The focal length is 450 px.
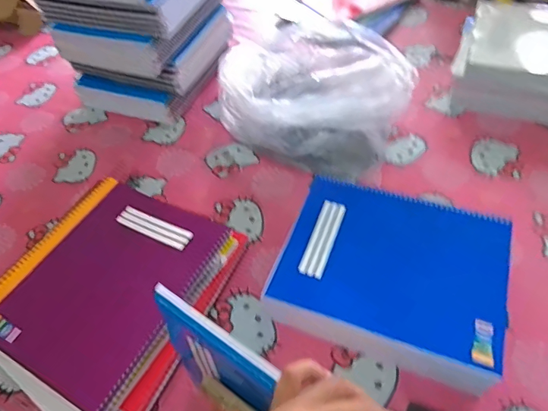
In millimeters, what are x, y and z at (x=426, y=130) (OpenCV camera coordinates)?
(252, -128, 751)

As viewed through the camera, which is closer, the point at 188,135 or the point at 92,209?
the point at 92,209

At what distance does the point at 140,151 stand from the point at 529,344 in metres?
0.630

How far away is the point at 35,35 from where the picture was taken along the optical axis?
1.020 meters

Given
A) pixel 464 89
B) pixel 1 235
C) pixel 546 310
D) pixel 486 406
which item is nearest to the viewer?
pixel 486 406

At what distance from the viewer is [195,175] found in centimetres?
72.4

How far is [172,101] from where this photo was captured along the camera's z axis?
786mm

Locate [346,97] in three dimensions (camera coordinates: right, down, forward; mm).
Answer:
(104, -160, 645)

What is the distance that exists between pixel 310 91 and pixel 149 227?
11.83 inches

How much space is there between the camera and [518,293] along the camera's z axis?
563 millimetres

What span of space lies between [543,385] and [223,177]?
48.5cm

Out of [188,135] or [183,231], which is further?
[188,135]

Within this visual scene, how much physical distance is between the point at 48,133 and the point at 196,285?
0.497 meters

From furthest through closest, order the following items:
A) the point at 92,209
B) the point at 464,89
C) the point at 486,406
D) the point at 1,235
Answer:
1. the point at 464,89
2. the point at 1,235
3. the point at 92,209
4. the point at 486,406

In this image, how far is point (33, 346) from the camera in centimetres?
49.8

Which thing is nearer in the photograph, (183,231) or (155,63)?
(183,231)

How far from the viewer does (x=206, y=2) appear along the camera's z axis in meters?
0.766

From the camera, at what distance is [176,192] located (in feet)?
2.308

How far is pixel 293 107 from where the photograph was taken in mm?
649

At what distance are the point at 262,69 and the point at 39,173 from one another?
0.420 metres

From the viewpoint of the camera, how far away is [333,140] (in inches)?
27.16

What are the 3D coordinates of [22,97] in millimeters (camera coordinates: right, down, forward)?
(-534, -230, 901)

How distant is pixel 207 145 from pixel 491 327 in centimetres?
50.1
